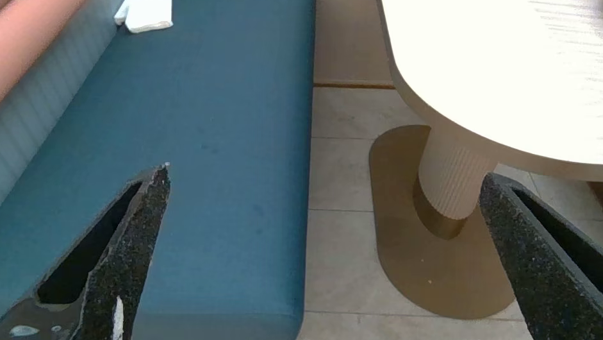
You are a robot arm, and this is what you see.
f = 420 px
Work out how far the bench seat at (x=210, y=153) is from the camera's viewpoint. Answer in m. 0.729 m.
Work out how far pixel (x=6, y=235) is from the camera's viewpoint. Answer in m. 0.613 m.
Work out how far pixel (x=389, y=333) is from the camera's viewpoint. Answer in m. 0.942 m.
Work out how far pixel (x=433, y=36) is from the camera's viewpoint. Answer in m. 0.482 m.
